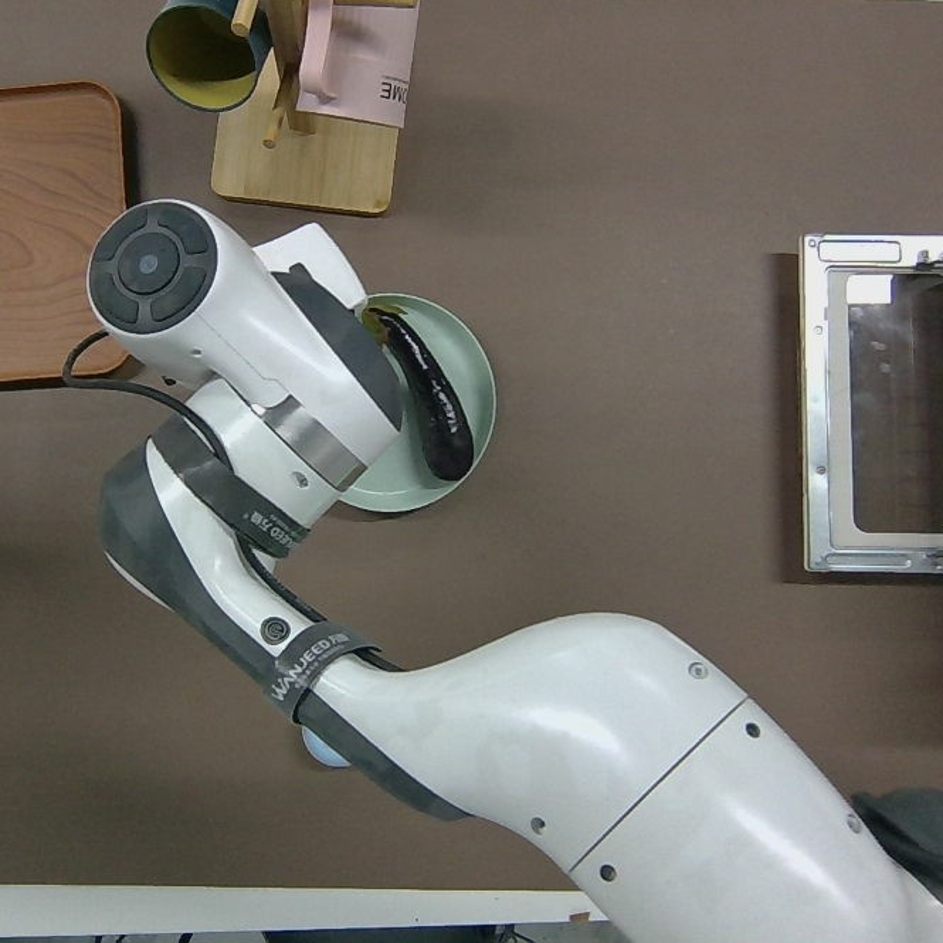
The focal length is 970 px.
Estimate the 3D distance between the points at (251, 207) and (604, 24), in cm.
36.2
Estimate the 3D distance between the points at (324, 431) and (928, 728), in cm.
65.9
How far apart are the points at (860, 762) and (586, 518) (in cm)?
31.1
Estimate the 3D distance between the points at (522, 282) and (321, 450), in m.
0.43
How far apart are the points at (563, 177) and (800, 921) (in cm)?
66.1
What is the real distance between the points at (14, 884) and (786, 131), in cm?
94.0
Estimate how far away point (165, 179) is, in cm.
87.8
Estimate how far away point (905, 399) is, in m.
0.85
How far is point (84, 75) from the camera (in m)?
0.88
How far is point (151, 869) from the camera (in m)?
0.82
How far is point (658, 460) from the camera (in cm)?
84.8
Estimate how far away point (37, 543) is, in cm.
84.4
